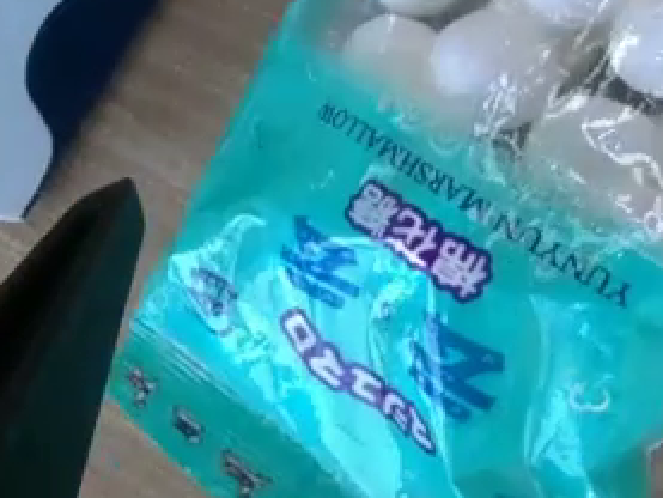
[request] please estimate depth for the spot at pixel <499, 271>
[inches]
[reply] 6.0
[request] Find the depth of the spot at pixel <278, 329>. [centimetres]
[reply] 17.3
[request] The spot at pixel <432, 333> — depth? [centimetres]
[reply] 15.6
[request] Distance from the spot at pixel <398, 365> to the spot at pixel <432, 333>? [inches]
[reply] 0.4
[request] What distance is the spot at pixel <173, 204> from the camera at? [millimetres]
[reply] 214
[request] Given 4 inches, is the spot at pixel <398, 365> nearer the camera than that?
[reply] Nope.
